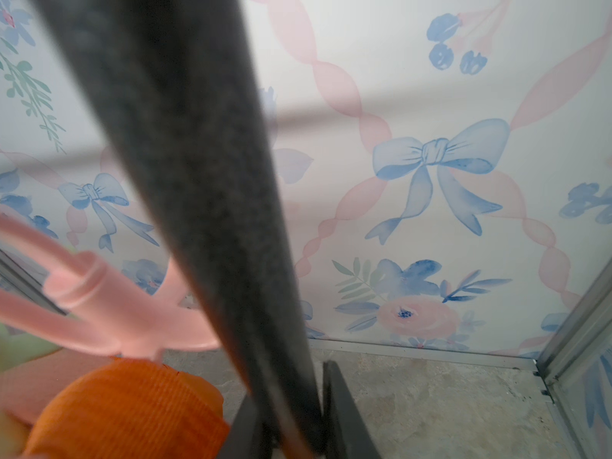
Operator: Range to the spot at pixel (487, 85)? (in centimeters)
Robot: 26.1 centimeters, roughly.
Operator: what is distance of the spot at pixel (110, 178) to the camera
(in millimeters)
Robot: Somewhere near 428 millimeters.
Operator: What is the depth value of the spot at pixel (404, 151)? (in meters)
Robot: 0.314 meters from the camera.
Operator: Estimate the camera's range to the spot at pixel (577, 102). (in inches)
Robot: It's about 10.0 inches away.
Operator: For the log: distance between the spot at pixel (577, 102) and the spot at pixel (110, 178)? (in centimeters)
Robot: About 62.0 centimeters apart.
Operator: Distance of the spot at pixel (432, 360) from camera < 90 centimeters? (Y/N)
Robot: Y.
